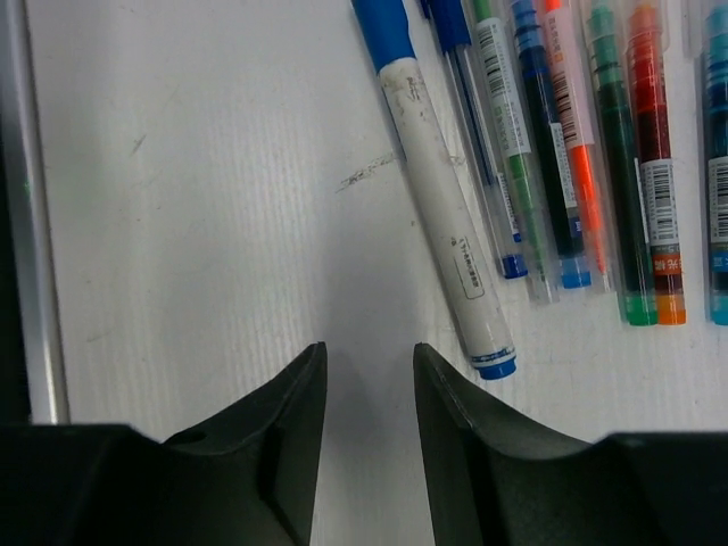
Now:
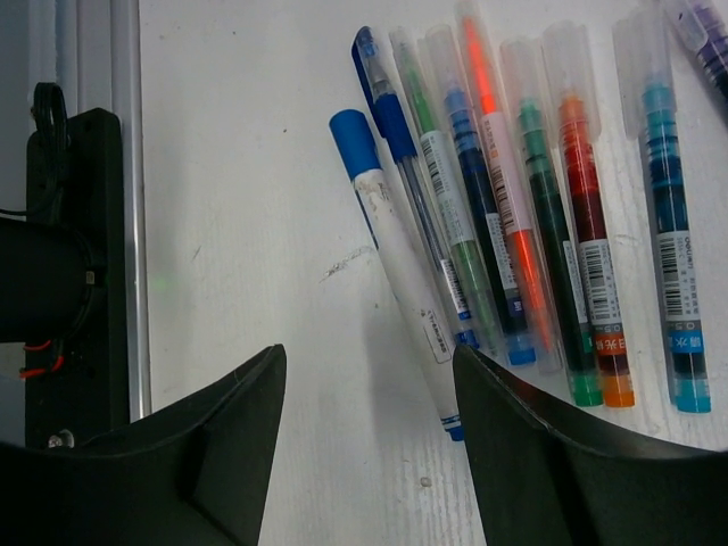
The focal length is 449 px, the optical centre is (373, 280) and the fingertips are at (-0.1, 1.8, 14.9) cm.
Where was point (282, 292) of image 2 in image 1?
[281, 204]
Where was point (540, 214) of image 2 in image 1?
[608, 128]
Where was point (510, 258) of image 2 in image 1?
[571, 175]
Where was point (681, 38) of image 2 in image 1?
out of view
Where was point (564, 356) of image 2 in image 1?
[622, 277]
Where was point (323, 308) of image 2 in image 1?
[340, 226]
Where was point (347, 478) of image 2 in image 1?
[372, 427]
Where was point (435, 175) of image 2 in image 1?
[493, 73]
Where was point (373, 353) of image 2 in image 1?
[405, 279]
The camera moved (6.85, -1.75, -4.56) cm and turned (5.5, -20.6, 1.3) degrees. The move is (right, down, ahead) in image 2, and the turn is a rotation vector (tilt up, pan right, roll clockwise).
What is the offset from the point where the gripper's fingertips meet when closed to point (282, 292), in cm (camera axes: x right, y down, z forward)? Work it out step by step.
In image 1: (281, 204)
Lens distortion: small
Without the rotation = (281, 204) rotated by (-5.5, 20.6, -1.3) degrees = (443, 249)
Shift in x = 443 − 282 = 161 px
Pixels from centre = 443 − 373 = 70 px
Depth = (focal length × move right − pixels from centre × move ahead) / shift = (449 × 6.85 − 70 × (-4.56)) / 161 = (3075.65 − (-319.2)) / 161 = 3394.85 / 161 = 21.1 cm
Right of the camera = (x − centre x) × depth / focal length = (282 − 373) × 21.1 / 449 = -4.3 cm
Down from the camera = (y − centre y) × depth / focal length = (292 − 280) × 21.1 / 449 = 0.6 cm
Offset = (right, down, depth) − fingertips = (-4.3, 0.6, 21.1) − (-0.1, 1.8, 14.9) = (-4.2, -1.2, 6.2) cm
Would the fingertips close on that exact spot? no
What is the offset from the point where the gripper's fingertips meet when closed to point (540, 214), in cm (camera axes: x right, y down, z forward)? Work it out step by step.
In image 1: (608, 128)
Lens distortion: small
Without the rotation = (608, 128) rotated by (-5.5, 20.6, -1.3) degrees = (856, 126)
Shift in x = 856 − 540 = 316 px
Pixels from centre = 856 − 373 = 483 px
Depth = (focal length × move right − pixels from centre × move ahead) / shift = (449 × 6.85 − 483 × (-4.56)) / 316 = (3075.65 − (-2202.48)) / 316 = 5278.13 / 316 = 16.7 cm
Right of the camera = (x − centre x) × depth / focal length = (540 − 373) × 16.7 / 449 = 6.2 cm
Down from the camera = (y − centre y) × depth / focal length = (214 − 280) × 16.7 / 449 = -2.5 cm
Offset = (right, down, depth) − fingertips = (6.2, -2.5, 16.7) − (-0.1, 1.8, 14.9) = (6.3, -4.3, 1.8) cm
Would the fingertips close on that exact spot? no
